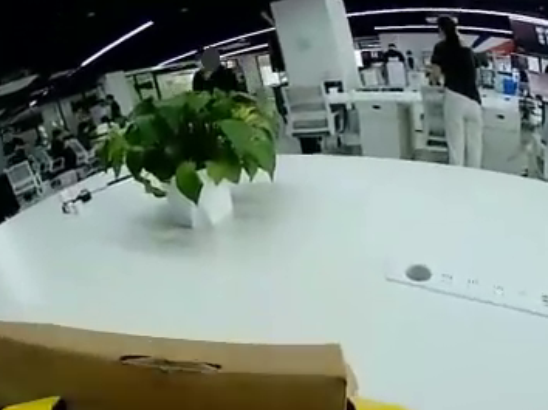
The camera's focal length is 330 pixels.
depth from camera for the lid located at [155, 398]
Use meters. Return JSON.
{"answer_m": 0.08}
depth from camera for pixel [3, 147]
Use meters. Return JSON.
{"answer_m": 4.26}
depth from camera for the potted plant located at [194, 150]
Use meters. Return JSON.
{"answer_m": 0.58}
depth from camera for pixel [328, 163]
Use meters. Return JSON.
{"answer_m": 1.01}
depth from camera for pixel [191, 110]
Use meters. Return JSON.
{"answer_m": 0.56}
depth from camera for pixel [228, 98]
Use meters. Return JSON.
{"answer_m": 0.62}
